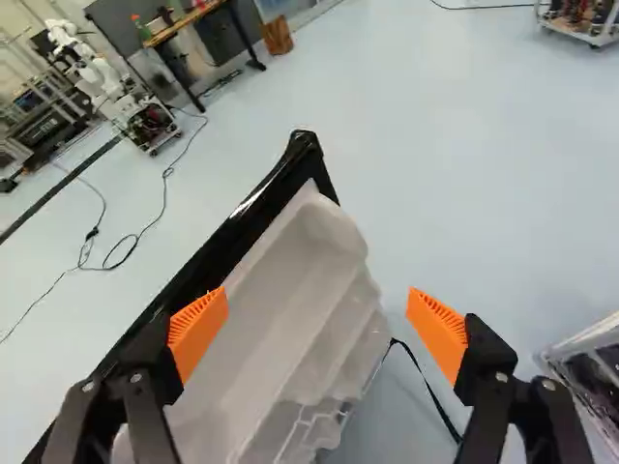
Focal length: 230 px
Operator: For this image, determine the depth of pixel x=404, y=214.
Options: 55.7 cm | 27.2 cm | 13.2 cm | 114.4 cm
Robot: 114.4 cm
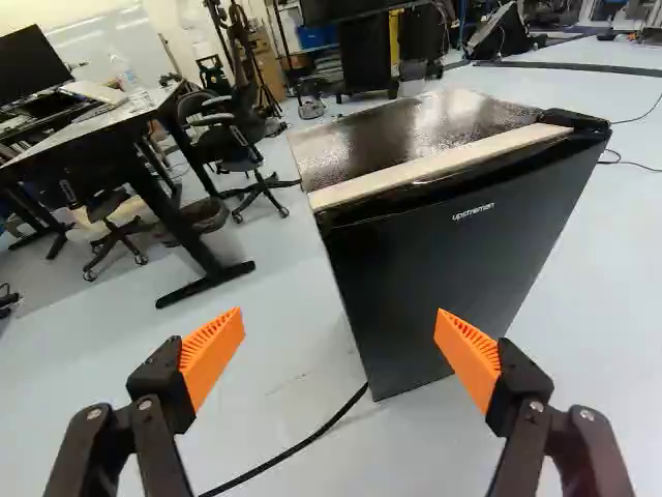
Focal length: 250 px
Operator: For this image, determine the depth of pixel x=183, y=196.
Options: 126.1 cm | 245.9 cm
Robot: 245.9 cm
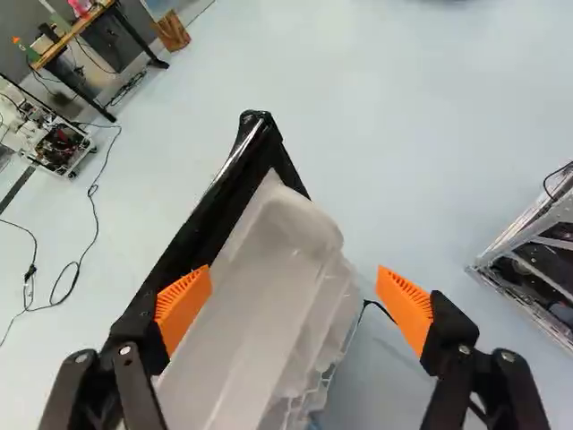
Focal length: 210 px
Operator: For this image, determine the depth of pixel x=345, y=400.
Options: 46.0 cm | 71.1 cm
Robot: 71.1 cm
